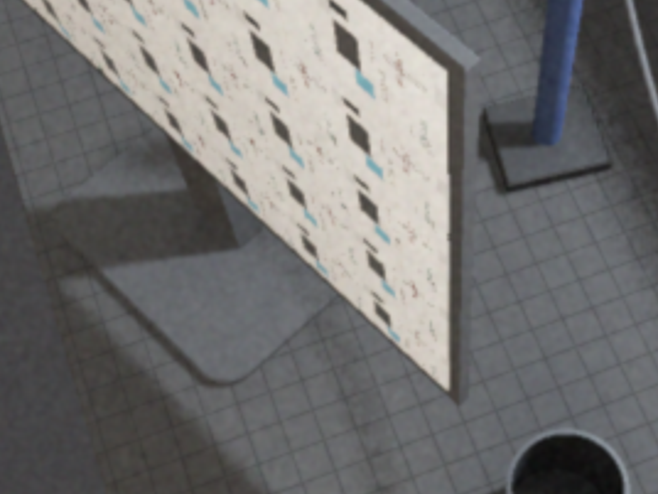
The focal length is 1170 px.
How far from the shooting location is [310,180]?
0.635 m

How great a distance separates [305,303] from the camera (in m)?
0.911

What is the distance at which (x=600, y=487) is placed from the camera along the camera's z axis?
81.6cm

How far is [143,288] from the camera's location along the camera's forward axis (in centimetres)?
93.0

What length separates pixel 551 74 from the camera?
2.846ft

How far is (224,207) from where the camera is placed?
0.882m

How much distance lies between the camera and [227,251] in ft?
3.077

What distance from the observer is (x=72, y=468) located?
1.786 metres

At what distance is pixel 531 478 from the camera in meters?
0.834
